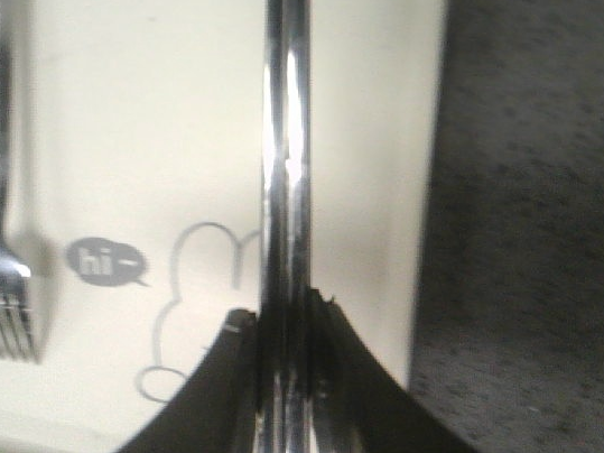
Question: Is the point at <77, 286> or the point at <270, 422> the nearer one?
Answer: point at <270, 422>

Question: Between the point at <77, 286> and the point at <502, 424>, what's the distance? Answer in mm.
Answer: 162

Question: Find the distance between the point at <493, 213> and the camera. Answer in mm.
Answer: 194

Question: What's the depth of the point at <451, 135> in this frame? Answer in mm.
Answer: 192

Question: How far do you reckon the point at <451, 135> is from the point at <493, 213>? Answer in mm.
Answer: 31

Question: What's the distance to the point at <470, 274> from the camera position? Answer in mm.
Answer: 197

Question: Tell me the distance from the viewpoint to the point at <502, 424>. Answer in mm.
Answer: 201

